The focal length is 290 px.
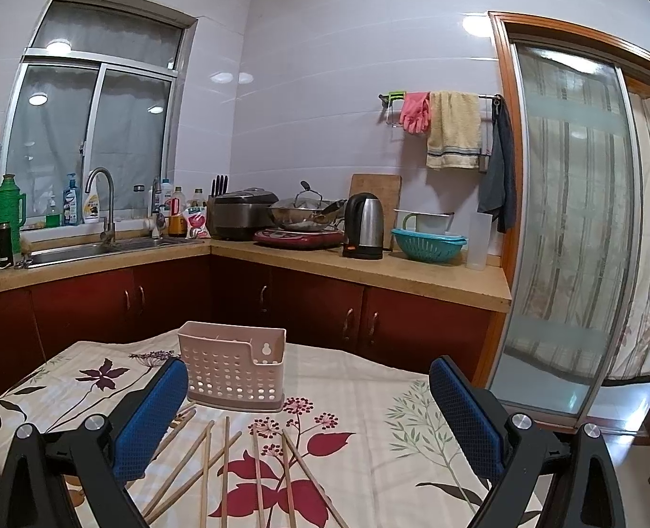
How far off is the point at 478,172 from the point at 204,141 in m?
1.62

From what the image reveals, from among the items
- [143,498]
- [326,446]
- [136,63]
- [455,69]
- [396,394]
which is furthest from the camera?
[136,63]

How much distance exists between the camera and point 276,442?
16.02 inches

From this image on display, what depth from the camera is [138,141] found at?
4.766ft

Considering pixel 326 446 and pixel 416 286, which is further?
pixel 416 286

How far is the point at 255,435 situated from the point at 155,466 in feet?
0.57

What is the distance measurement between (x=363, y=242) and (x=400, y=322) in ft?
1.08

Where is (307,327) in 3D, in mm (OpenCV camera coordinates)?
(-58, 216, 986)

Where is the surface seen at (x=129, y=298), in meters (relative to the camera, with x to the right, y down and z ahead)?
(-0.714, 0.121, 0.899)

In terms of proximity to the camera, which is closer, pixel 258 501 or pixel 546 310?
pixel 258 501

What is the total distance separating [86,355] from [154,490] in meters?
0.47

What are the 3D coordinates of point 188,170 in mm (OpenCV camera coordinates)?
(-849, -597, 1636)

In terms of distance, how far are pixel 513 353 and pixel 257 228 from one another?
60.39 inches

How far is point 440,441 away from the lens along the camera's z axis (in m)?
0.41

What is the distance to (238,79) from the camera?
1789mm

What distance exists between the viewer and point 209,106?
165.4 centimetres

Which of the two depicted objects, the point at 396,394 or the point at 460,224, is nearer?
the point at 396,394

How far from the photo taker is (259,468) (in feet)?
1.11

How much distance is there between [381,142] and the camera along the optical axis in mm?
1344

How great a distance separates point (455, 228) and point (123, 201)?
5.935ft

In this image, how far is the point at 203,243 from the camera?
122.6 centimetres

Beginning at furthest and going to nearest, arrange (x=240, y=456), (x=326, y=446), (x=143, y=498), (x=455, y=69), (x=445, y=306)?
(x=455, y=69) → (x=445, y=306) → (x=326, y=446) → (x=240, y=456) → (x=143, y=498)

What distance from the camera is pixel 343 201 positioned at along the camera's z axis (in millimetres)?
1032
